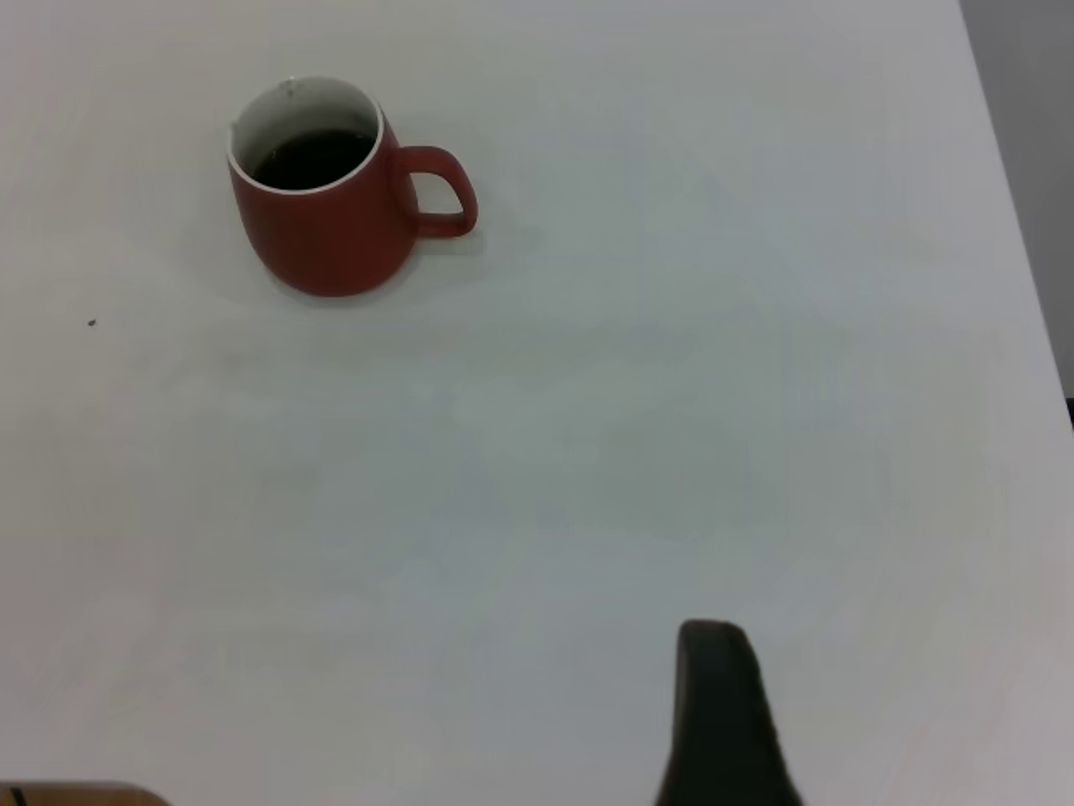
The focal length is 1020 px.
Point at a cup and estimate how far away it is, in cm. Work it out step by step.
Location: (328, 210)
Endpoints: (283, 82), (396, 271)
Size in the image = √((396 - 283)² + (271 - 82)²) = 220 px
Real size ≈ 11.7 cm
Distance = focal length · real size / size in the image = 1020 · 11.7 / 220 = 54.2 cm
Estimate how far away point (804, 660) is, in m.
0.49
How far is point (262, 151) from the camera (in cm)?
56.2
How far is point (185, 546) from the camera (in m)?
0.52
